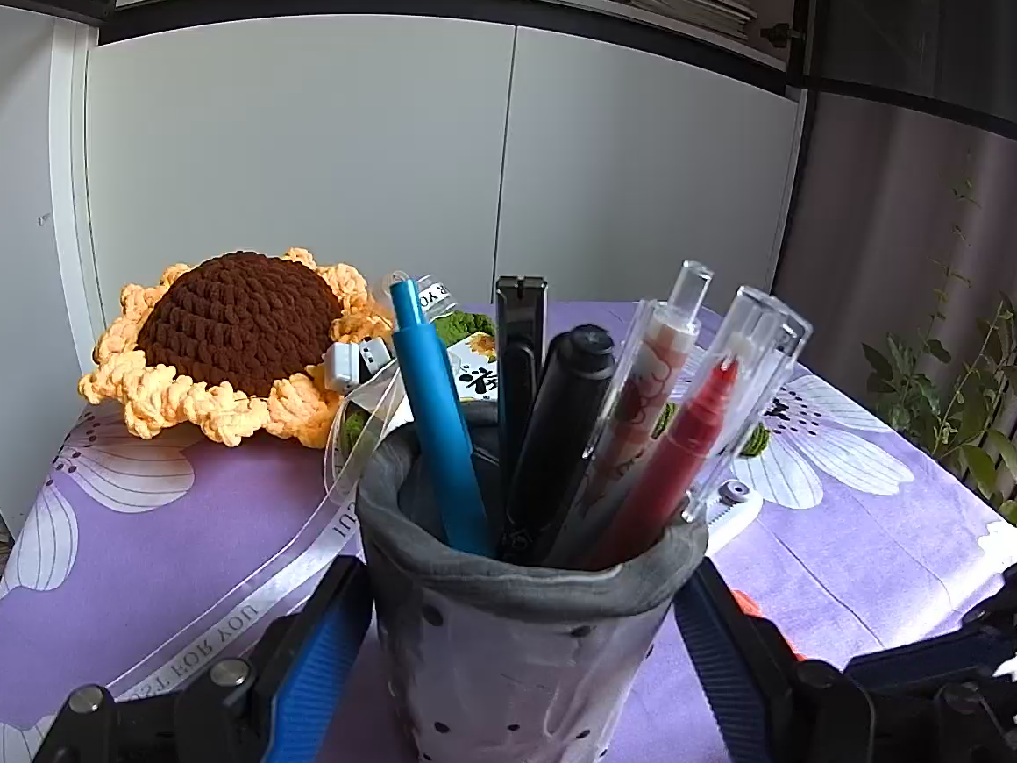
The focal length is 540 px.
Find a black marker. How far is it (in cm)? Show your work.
Pixel: (563, 425)
Endpoints: (525, 435), (587, 452)
Span in the image = sqrt((587 - 525)^2 + (452 - 435)^2) = 64 px
True span ≈ 1.2 cm
Depth = focal length * true span / span in the image = 540 * 1.2 / 64 = 10.1 cm
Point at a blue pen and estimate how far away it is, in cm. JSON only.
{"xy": [436, 425], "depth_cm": 11.4}
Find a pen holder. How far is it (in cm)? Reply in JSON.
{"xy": [519, 662], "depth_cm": 8.9}
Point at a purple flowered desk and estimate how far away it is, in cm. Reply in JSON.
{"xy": [177, 539], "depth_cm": 20.2}
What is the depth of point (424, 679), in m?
0.102
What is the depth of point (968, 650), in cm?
10.7
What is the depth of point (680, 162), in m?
0.702
